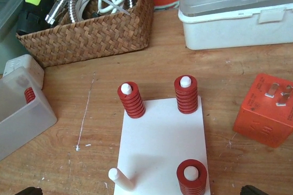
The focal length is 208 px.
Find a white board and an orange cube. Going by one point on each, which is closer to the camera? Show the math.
White board: pixel (165, 152), depth ≈ 28.3 cm
Orange cube: pixel (274, 109), depth ≈ 22.8 cm
Comparison: 22.8 < 28.3
Answer: orange cube
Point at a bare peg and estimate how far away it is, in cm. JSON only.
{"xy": [120, 180], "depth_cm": 22.9}
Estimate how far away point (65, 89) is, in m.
0.424
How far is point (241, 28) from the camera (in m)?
0.328
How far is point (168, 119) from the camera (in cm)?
30.8
